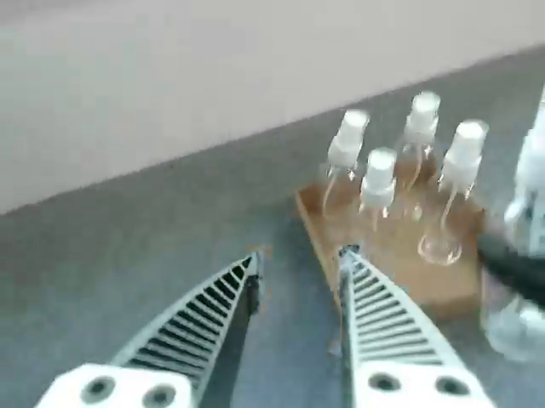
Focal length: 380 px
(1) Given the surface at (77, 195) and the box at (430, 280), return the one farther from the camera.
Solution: surface at (77, 195)
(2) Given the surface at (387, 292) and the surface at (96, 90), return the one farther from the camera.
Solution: surface at (96, 90)
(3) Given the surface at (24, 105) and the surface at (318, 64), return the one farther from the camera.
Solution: surface at (318, 64)
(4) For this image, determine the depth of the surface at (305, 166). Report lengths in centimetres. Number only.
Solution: 45.8
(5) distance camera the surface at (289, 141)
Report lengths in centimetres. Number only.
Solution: 49.3
